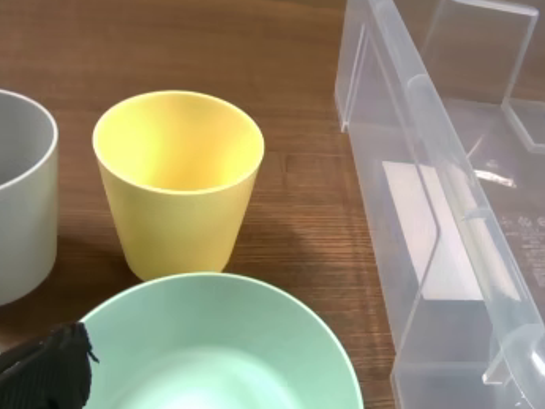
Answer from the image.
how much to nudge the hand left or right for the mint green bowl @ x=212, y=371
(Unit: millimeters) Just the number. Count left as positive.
+60
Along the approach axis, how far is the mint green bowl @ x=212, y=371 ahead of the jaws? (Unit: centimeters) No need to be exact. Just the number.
10
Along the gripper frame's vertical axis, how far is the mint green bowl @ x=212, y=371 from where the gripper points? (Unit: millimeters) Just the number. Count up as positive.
-121
